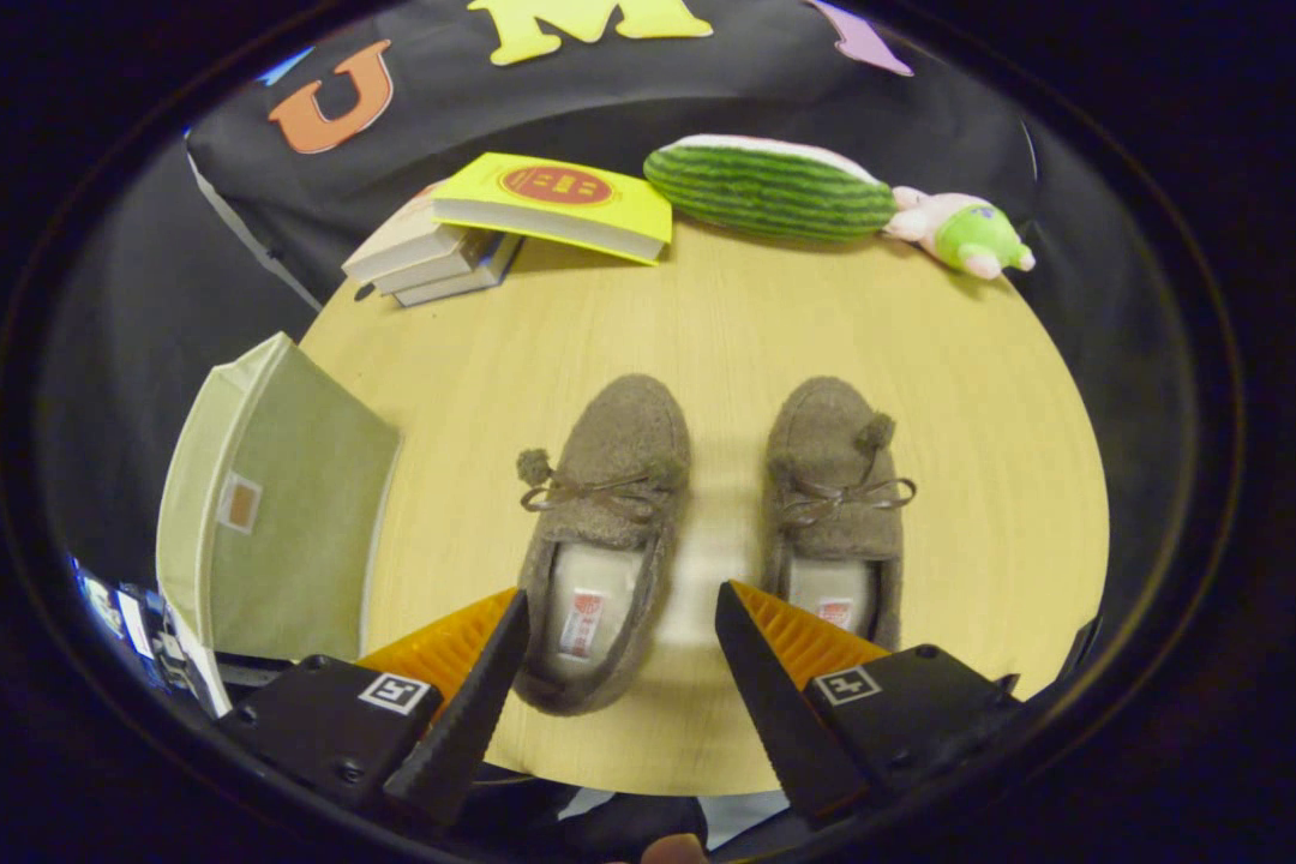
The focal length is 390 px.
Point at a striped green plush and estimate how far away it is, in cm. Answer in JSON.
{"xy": [766, 187], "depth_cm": 29.2}
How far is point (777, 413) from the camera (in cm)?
26.3
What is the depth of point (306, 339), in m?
0.560
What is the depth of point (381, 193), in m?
0.505
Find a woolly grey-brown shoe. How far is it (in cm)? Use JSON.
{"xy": [606, 502], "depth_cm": 17.5}
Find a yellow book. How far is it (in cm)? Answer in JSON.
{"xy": [580, 205], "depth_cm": 34.4}
